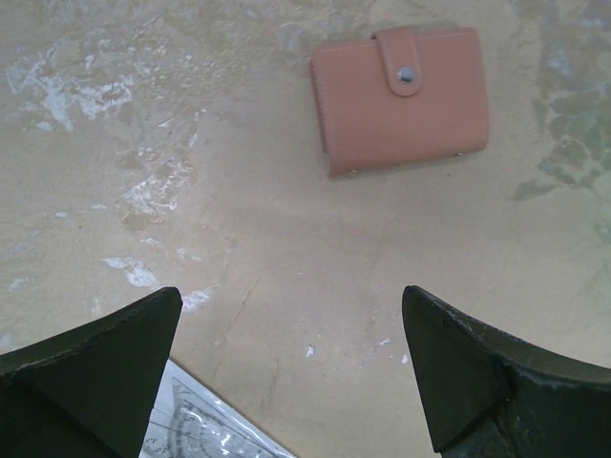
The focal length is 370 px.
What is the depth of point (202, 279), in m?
0.244
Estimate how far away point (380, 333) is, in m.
0.266
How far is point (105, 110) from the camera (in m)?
0.221
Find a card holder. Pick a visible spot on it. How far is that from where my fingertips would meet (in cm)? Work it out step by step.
Where the fingertips would meet: pixel (289, 294), depth: about 14.8 cm
Card holder: pixel (401, 95), depth: about 21.9 cm
Forward = object depth - fingertip depth = 21.9 - 14.8 = 7.1 cm
Right of the fingertips: about 6.2 cm
Down from the fingertips: about -10.6 cm
Straight-line distance = sqrt(forward^2 + right^2 + down^2) = sqrt(7.1^2 + 6.2^2 + (-10.6)^2) = 14.2 cm
